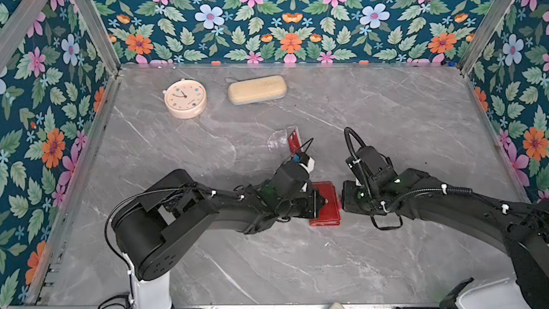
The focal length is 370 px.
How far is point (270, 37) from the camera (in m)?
1.192
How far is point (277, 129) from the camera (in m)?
1.051
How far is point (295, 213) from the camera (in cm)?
80.7
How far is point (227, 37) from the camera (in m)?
1.192
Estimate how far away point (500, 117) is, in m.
1.096
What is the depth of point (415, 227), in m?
0.895
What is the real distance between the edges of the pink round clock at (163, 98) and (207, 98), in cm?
13.8
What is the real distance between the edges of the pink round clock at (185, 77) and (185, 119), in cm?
14.0
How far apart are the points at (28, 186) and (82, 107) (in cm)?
30.0
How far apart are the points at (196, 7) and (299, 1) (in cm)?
30.7
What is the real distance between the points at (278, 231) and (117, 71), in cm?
77.4
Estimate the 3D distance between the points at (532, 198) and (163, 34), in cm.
115.4
